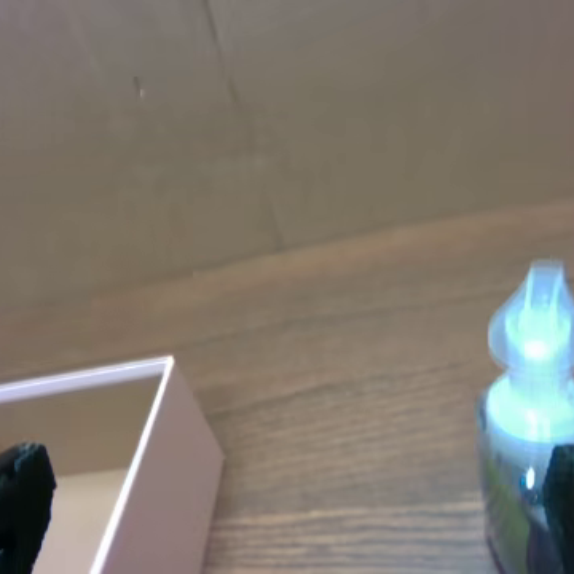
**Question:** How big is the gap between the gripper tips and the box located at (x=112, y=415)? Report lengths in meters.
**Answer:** 0.324

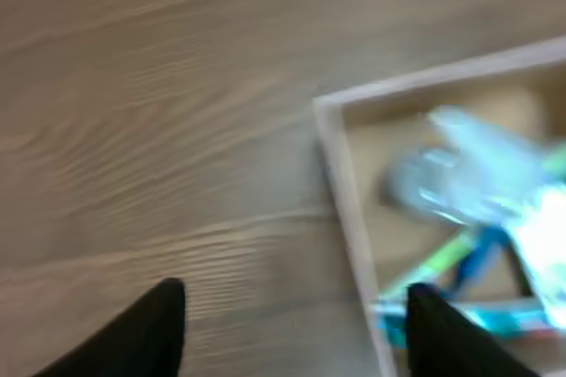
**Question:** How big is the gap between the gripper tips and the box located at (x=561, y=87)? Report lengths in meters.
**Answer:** 0.307

